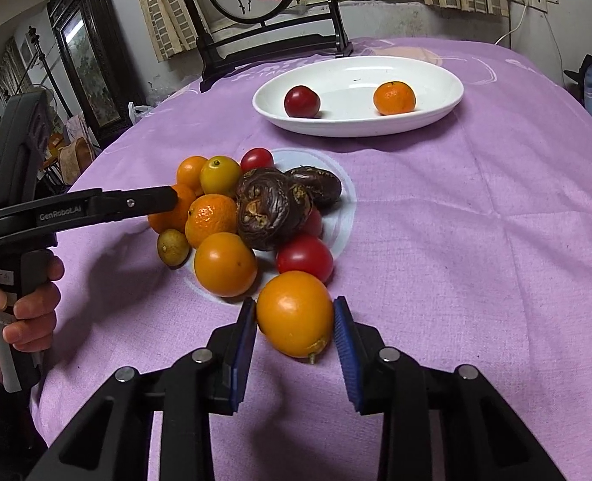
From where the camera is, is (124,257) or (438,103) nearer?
(124,257)

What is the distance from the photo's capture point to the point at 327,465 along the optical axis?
0.085 metres

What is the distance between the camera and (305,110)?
0.258m

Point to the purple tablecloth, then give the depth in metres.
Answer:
[496,257], 0.125 metres

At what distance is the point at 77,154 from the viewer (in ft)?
4.344

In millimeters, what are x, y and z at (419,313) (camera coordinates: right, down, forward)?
(63, 37, 122)

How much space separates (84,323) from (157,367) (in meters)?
0.107

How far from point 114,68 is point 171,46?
530 mm

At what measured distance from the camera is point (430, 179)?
0.181 metres

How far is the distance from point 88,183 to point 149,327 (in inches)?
15.39

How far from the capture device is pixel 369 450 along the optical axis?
0.086m

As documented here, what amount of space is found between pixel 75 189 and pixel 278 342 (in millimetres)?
515

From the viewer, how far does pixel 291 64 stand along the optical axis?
0.489 metres

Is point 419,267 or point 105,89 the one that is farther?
point 105,89

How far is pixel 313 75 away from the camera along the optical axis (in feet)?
1.168

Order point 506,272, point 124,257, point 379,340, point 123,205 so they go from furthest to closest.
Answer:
point 124,257 > point 123,205 > point 506,272 > point 379,340

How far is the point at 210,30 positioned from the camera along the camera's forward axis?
0.984 metres

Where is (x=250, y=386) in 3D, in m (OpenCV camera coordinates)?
(-0.023, 0.074, 0.120)
